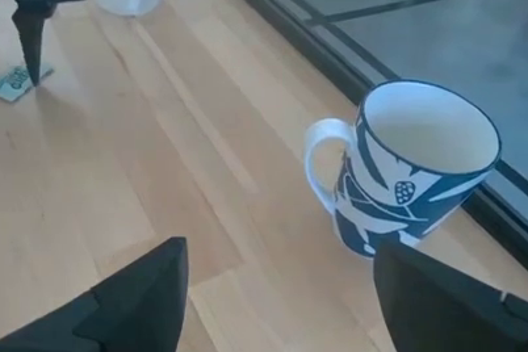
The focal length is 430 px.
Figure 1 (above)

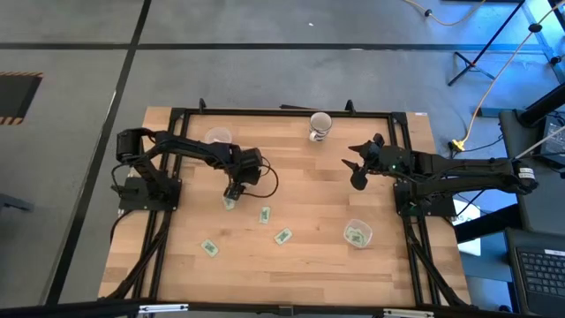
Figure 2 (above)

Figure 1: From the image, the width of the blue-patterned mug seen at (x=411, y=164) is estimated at 121 millimeters.
